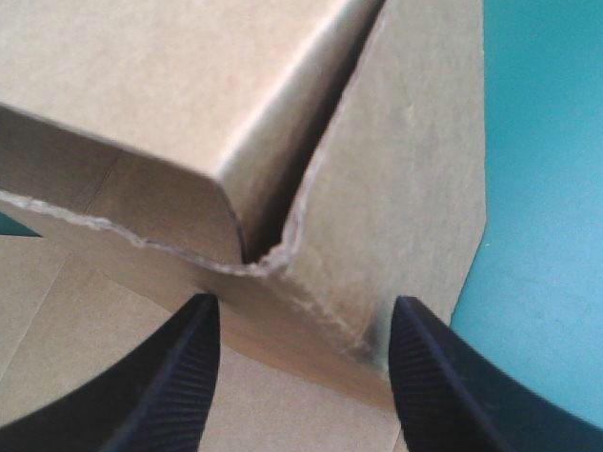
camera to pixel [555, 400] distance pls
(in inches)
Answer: 8.5
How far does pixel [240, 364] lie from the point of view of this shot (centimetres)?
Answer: 27.1
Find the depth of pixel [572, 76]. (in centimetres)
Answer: 25.6
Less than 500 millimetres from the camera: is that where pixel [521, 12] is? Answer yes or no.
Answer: yes
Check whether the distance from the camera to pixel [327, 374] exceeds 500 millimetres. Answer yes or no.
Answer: no
